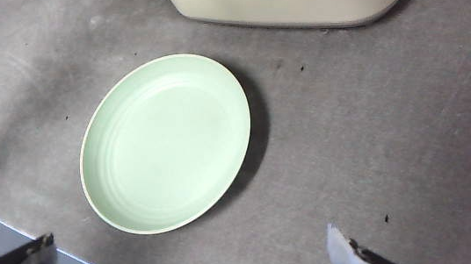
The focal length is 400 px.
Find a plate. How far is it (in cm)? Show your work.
Location: (166, 144)
Edge pixels: (111, 225), (219, 63)
Span in pixels = sqrt((219 - 111)^2 + (225 - 63)^2) = 195 px
Physical span ≈ 19.6 cm
Depth = focal length * physical span / span in pixels = 400 * 19.6 / 195 = 40.2 cm
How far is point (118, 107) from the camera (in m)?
0.455
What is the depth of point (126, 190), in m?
0.420
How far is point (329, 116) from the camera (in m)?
0.359
